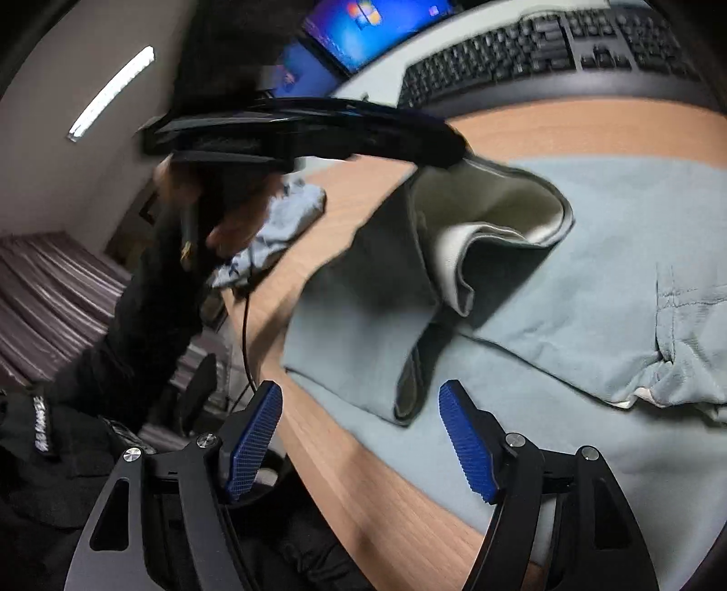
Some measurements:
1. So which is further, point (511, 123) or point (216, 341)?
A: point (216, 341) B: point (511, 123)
A
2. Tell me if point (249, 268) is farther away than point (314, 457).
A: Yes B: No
A
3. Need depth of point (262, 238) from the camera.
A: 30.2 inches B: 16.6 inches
B
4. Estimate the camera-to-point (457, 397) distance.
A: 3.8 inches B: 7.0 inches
A
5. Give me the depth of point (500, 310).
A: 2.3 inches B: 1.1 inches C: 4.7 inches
C
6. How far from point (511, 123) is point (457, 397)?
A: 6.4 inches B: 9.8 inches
B
